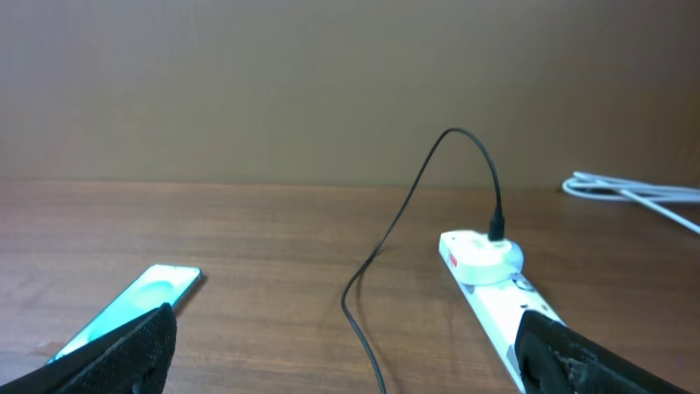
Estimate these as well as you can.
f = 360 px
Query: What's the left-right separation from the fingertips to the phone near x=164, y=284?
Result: left: 20.4 centimeters
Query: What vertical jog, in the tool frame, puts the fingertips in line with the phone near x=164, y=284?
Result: down: 18.1 centimeters
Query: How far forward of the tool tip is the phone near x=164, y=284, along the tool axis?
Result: approx. 24.4 centimeters
